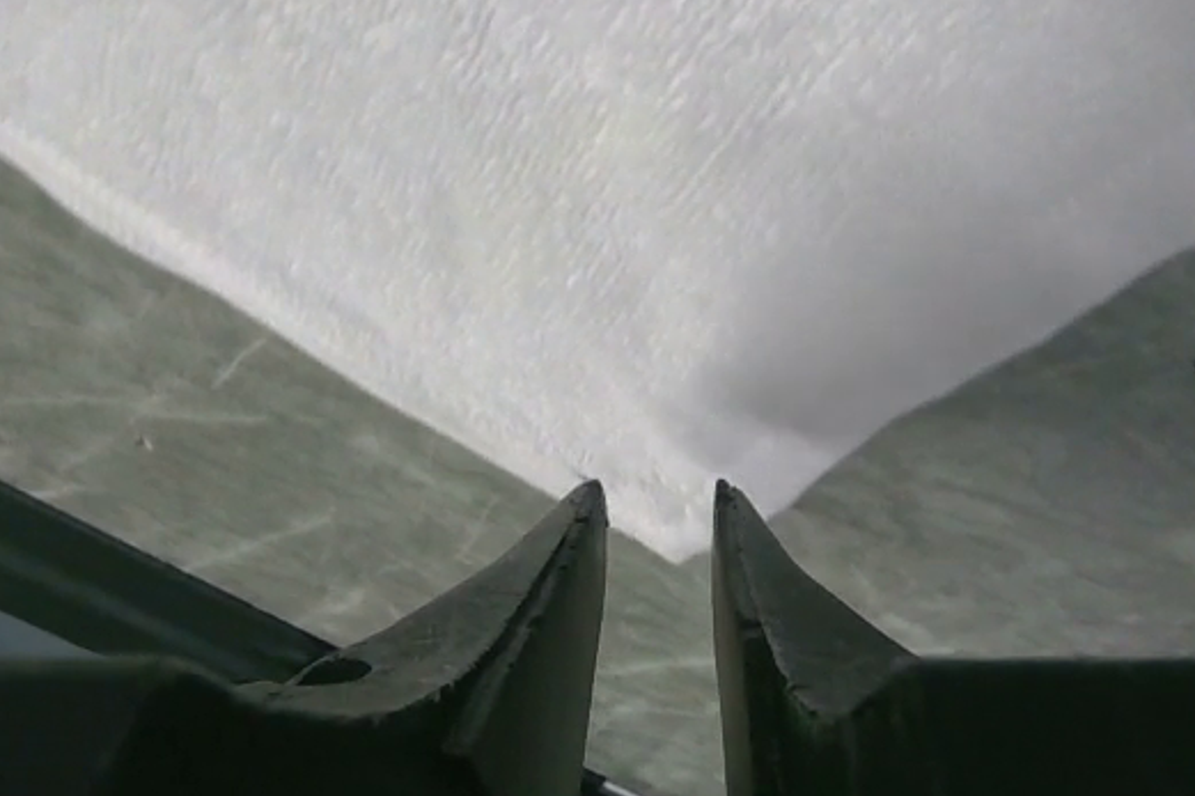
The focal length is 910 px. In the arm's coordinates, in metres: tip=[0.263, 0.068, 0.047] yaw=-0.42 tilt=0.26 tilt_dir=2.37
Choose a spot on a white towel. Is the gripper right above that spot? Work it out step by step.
White towel: pixel (657, 164)
Spot straight below the gripper: (707, 366)
Gap right in the picture ≈ -0.008 m
Gap up in the picture ≈ 0.043 m
Picture right, in the arm's axes = (cos(yaw), sin(yaw)) = (cos(-0.42), sin(-0.42)) = (0.913, -0.408)
Picture up, in the arm's axes = (-sin(yaw), cos(yaw)) = (0.408, 0.913)
Move = gap right × picture right + gap up × picture up = -0.008 × (0.913, -0.408) + 0.043 × (0.408, 0.913) = (0.010, 0.043) m
New position = tip + move = (0.263, 0.068) + (0.010, 0.043) = (0.273, 0.111) m
Distance to move = √(0.010² + 0.043²) = 0.044 m
Lined up (within 0.02 m)? 0.044 ≥ 0.02, so no
